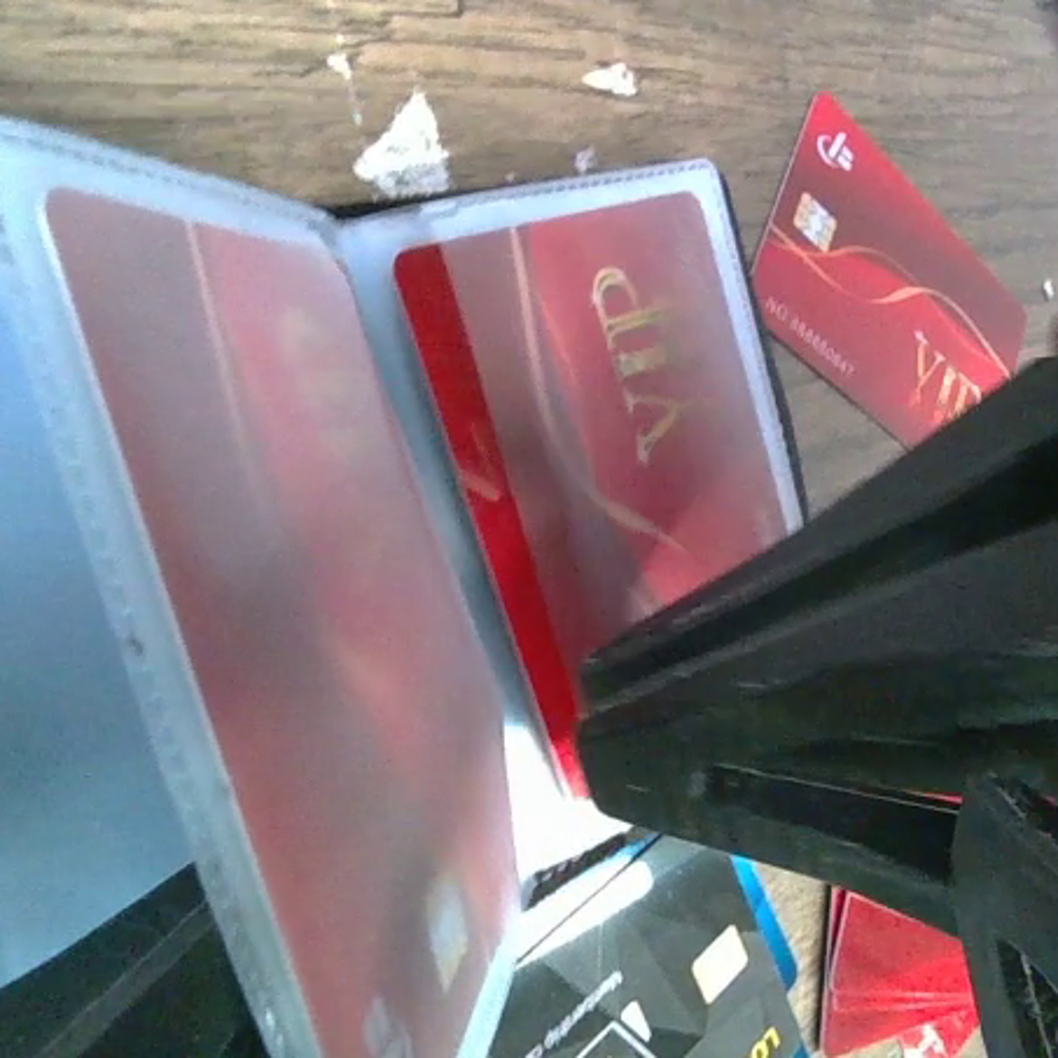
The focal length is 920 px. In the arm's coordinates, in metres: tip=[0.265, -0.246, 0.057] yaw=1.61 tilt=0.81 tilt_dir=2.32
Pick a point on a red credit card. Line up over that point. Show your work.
Red credit card: at (874, 293)
Where the gripper would land: (505, 781)
Gap right in the picture ≈ 0.096 m
Gap up in the picture ≈ 0.085 m
Picture right, in the arm's axes = (cos(yaw), sin(yaw)) = (cos(1.61), sin(1.61)) = (-0.039, 0.999)
Picture up, in the arm's axes = (-sin(yaw), cos(yaw)) = (-0.999, -0.039)
Move = gap right · picture right + gap up · picture up = 0.096 · (-0.039, 0.999) + 0.085 · (-0.999, -0.039) = (-0.089, 0.093) m
Target = tip + move = (0.265, -0.246) + (-0.089, 0.093) = (0.176, -0.153) m
Length of the move = √((-0.089)² + 0.093²) = 0.129 m
Lined up before the move (within 0.02 m)? 0.129 ≥ 0.02, so no
